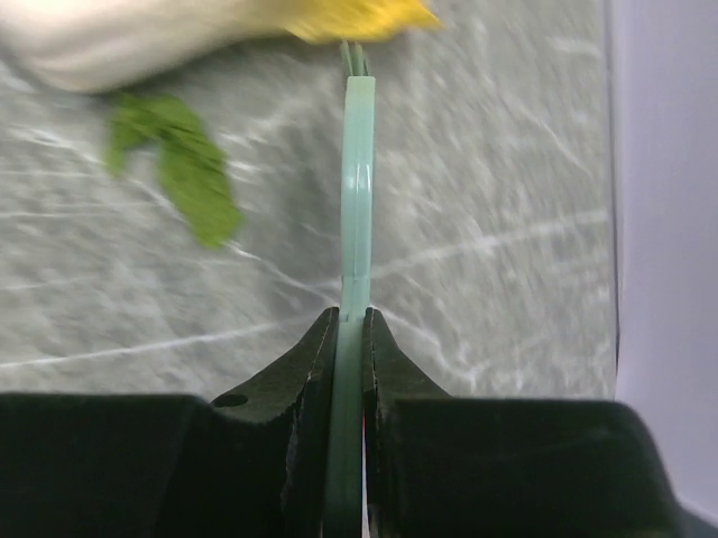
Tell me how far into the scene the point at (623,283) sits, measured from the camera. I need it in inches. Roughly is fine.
19 inches.
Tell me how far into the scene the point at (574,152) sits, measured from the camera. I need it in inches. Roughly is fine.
15 inches.
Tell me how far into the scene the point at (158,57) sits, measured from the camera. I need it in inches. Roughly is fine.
7 inches.
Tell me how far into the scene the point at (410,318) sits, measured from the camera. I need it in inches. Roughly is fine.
13 inches.
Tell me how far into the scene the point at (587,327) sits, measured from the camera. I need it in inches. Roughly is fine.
18 inches.
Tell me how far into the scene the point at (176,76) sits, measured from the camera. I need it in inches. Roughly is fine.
9 inches.
